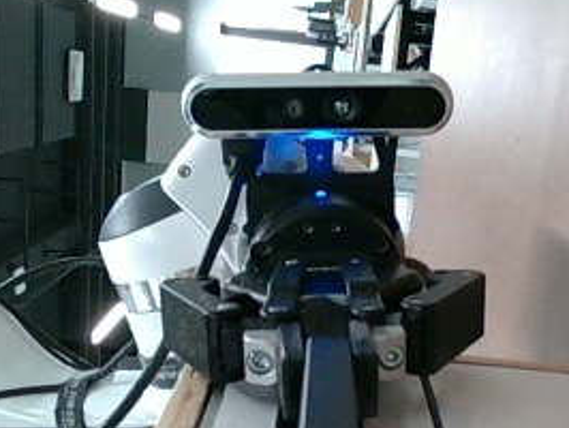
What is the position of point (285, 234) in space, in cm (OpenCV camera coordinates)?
(0.1, 0.9, 33.6)

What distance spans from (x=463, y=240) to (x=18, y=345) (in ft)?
1.604

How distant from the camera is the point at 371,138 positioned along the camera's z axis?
0.344m

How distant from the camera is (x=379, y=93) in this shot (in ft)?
1.110

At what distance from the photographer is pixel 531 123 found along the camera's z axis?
647mm

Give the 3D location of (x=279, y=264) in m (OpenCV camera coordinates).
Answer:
(-0.002, 0.020, 0.332)

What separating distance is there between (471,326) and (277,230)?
0.283ft

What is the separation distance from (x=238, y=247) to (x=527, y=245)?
309 mm

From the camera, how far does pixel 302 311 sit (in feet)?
0.943

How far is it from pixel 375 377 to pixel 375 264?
8.0cm

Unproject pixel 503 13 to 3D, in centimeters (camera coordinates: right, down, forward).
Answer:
(21.2, -19.1, 81.1)

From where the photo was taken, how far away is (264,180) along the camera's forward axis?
1.153 ft

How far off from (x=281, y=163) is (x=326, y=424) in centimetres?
17.2

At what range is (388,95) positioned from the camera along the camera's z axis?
1.110 ft

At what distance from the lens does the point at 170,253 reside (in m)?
0.514

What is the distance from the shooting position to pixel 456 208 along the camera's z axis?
36.88 inches

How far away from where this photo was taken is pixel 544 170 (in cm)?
59.3

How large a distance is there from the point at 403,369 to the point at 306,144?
0.350ft
